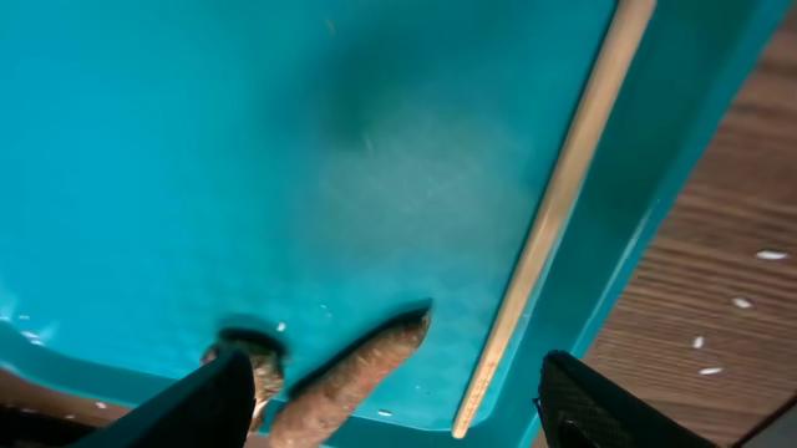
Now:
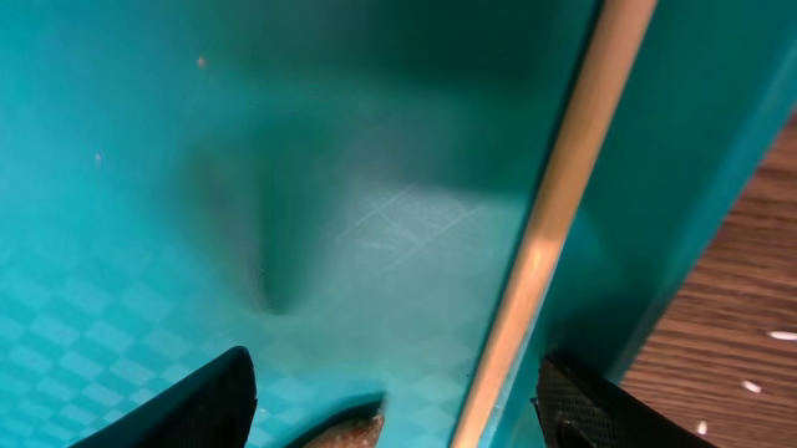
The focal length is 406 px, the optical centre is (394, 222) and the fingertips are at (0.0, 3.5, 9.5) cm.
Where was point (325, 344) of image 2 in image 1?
[382, 250]
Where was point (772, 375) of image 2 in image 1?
[757, 292]
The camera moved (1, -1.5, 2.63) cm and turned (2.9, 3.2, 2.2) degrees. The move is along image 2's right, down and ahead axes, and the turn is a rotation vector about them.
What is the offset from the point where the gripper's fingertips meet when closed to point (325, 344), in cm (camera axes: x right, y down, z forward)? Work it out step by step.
In image 1: (382, 250)
Lens distortion: small
Without the rotation = (382, 250) rotated by (-2.9, -3.2, -2.2) degrees = (361, 272)
Disparity in y = 272 − 344 = -72 px
Pixels from centre = 272 − 222 = 50 px
Depth = (focal length × move down − pixels from centre × move ahead) ÷ disparity = (406 × (-1.5) − 50 × 2.63) ÷ (-72) = (-609 − 131.5) ÷ (-72) = -740.5 ÷ (-72) = 10.3 cm
Right of the camera = (x − centre x) × depth ÷ focal length = (325 − 394) × 10.3 ÷ 406 = -1.8 cm
Down from the camera = (y − centre y) × depth ÷ focal length = (344 − 222) × 10.3 ÷ 406 = 3.1 cm
Offset = (right, down, depth) − fingertips = (-1.8, 3.1, 10.3) − (0.0, 3.5, 9.5) = (-1.8, -0.4, 0.8) cm
Between the fingers? maybe
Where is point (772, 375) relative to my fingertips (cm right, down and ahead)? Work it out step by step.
In image 1: (757, 292)
Lens distortion: small
Without the rotation = (757, 292) rotated by (-2.9, -3.2, -2.2) degrees = (724, 296)
Disparity in y = 296 − 375 = -79 px
Pixels from centre = 296 − 222 = 74 px
Depth = (focal length × move down − pixels from centre × move ahead) ÷ disparity = (406 × (-1.5) − 74 × 2.63) ÷ (-79) = (-609 − 194.62) ÷ (-79) = -803.62 ÷ (-79) = 10.2 cm
Right of the camera = (x − centre x) × depth ÷ focal length = (772 − 394) × 10.2 ÷ 406 = 9.5 cm
Down from the camera = (y − centre y) × depth ÷ focal length = (375 − 222) × 10.2 ÷ 406 = 3.8 cm
Offset = (right, down, depth) − fingertips = (9.5, 3.8, 10.2) − (0.0, 3.5, 9.5) = (9.5, 0.3, 0.7) cm
Between the fingers? no
